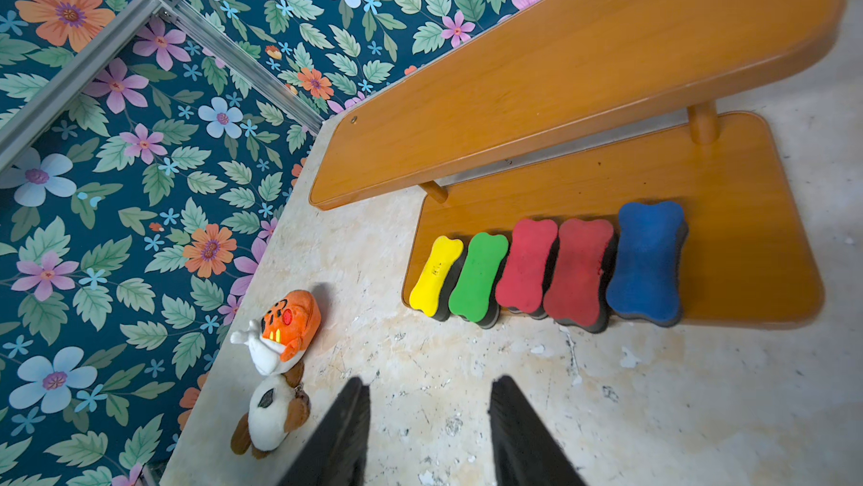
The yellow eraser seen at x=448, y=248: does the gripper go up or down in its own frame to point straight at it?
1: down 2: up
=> 1: down
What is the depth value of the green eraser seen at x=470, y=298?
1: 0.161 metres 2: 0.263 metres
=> 2: 0.263 metres
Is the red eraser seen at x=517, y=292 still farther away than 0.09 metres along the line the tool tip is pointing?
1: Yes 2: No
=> 1: Yes
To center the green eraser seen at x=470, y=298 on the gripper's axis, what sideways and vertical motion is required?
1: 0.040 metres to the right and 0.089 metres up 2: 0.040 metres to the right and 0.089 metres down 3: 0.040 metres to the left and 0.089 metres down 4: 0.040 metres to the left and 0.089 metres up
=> 2: 0.040 metres to the right and 0.089 metres down
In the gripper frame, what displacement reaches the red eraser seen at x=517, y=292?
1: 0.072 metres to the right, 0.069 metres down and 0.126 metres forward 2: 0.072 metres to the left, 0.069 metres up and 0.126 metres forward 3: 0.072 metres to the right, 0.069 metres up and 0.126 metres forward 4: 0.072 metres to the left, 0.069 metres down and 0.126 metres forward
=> 1: 0.072 metres to the right, 0.069 metres down and 0.126 metres forward
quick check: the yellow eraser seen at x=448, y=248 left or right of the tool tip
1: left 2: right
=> 2: right
